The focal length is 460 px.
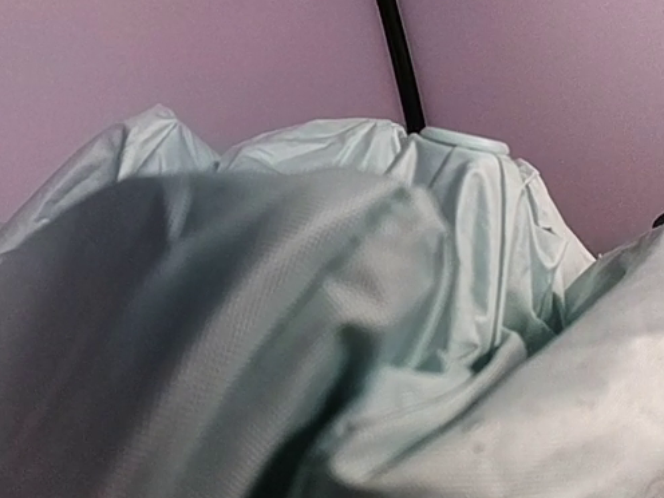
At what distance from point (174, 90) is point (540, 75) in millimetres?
616

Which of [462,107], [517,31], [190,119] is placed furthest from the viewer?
[462,107]

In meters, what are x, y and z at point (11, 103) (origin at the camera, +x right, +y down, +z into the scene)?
(-0.379, -0.175, 0.434)

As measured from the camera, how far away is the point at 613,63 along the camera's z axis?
24.61 inches

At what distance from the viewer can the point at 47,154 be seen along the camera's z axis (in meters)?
0.47

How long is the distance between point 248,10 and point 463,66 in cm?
42.9

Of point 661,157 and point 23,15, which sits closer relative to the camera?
point 23,15

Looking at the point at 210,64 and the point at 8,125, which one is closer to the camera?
the point at 8,125

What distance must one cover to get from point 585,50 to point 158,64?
2.231 feet

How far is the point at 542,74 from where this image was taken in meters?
0.73

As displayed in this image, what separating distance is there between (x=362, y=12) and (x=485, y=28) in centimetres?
24.7

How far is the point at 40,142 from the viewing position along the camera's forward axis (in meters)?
0.47

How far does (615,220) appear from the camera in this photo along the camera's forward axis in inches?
28.50

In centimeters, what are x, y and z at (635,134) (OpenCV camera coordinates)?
(51.4, -19.5, 64.6)

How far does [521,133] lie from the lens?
2.627 ft

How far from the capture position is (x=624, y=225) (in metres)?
0.71

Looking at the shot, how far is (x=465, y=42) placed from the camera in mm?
806

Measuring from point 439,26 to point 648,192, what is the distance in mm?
507

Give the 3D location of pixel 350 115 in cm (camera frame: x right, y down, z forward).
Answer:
(3.4, -24.7, 83.0)

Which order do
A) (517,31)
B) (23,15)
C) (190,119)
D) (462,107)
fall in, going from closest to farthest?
(23,15) < (190,119) < (517,31) < (462,107)

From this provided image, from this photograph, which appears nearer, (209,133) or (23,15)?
(23,15)

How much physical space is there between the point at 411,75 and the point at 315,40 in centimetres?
24.7

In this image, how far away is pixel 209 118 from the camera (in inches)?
24.76
